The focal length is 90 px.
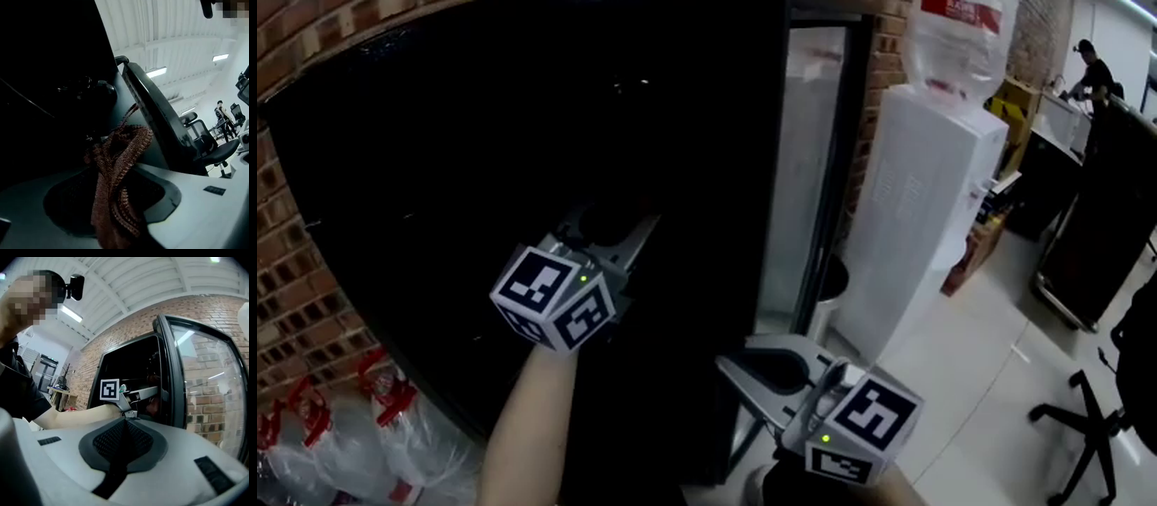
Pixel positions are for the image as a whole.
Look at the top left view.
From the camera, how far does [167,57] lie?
217.7 cm

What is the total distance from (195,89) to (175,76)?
6.213ft

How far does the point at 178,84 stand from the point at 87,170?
13.255 ft

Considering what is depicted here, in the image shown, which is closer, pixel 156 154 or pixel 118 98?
pixel 156 154

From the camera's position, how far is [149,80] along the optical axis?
0.646 ft

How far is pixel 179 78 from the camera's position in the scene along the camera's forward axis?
3090 millimetres

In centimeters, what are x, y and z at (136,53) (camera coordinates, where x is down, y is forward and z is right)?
(-162.9, 182.8, 31.6)

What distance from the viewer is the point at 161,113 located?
0.515 ft

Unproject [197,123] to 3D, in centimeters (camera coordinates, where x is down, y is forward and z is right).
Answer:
(0.4, 142.8, 124.3)

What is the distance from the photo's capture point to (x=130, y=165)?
90mm

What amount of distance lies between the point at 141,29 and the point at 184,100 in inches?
155.14

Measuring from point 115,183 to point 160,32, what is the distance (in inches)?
105.76

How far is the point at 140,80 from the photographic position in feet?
0.62

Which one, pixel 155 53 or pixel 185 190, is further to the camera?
pixel 155 53

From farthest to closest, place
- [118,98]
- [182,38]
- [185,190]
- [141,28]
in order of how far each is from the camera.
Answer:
[182,38] > [141,28] > [118,98] > [185,190]

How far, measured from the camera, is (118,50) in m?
1.70

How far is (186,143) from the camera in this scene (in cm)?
13.9
